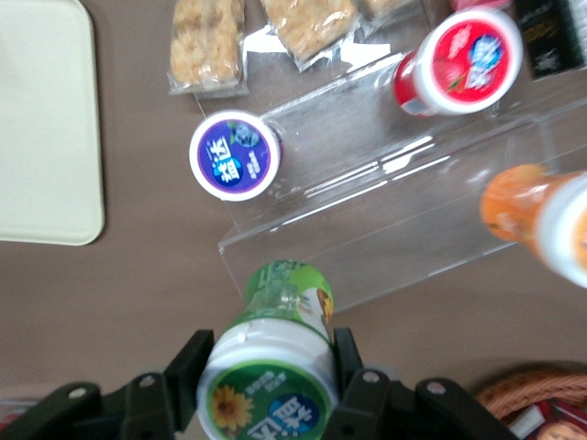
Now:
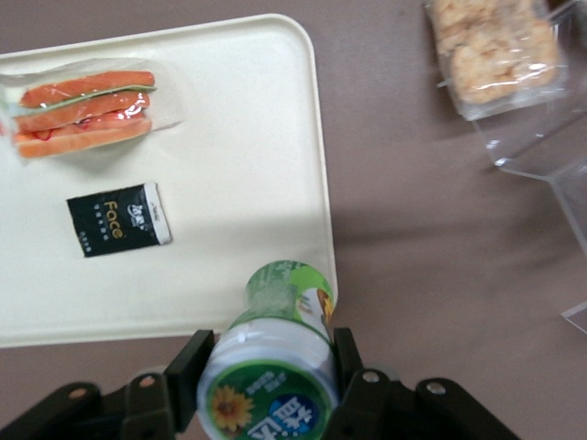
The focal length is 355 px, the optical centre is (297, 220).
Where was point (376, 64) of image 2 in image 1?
[144, 45]
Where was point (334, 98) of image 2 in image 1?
[111, 66]
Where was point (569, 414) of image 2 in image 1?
hidden
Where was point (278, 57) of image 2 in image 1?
[68, 24]
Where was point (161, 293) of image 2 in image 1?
out of view
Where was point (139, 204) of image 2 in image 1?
out of view
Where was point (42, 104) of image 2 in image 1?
out of view
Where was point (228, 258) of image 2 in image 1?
[20, 181]
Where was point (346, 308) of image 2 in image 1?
[112, 237]
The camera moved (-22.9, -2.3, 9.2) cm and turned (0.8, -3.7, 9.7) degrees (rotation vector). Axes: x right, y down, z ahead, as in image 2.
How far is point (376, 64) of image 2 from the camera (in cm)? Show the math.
In image 1: (144, 45)
Lens distortion: small
Corrected for the turn = (144, 45) rotated by (-0.8, 3.7, -9.7) degrees = (146, 81)
Parallax in x = 146 − 376 = -230 px
Pixels from centre = 146 − 297 = -151 px
Depth = (focal length × move right − pixels from centre × move ahead) / parallax = (355 × (-22.9) − (-151) × 9.2) / (-230) = (-8129.5 − (-1389.2)) / (-230) = -6740.3 / (-230) = 29.3 cm
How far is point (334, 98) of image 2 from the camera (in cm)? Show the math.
In image 1: (111, 66)
Lens distortion: small
Corrected for the turn = (111, 66) rotated by (-0.8, 3.7, -9.7) degrees = (118, 107)
Parallax in x = 118 − 334 = -216 px
Pixels from centre = 118 − 297 = -179 px
Depth = (focal length × move right − pixels from centre × move ahead) / parallax = (355 × (-22.9) − (-179) × 9.2) / (-216) = (-8129.5 − (-1646.8)) / (-216) = -6482.7 / (-216) = 30.0 cm
